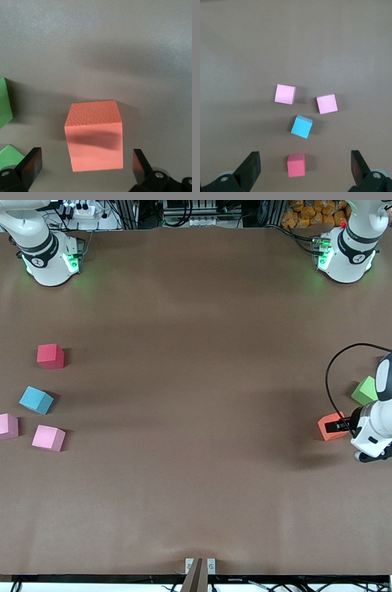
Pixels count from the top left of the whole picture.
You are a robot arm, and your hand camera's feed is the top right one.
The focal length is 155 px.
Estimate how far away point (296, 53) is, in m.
0.582
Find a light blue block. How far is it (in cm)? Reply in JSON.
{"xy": [301, 126], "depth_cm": 54.6}
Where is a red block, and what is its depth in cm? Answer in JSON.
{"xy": [296, 164], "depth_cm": 54.9}
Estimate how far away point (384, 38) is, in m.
0.576
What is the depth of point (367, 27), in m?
0.573
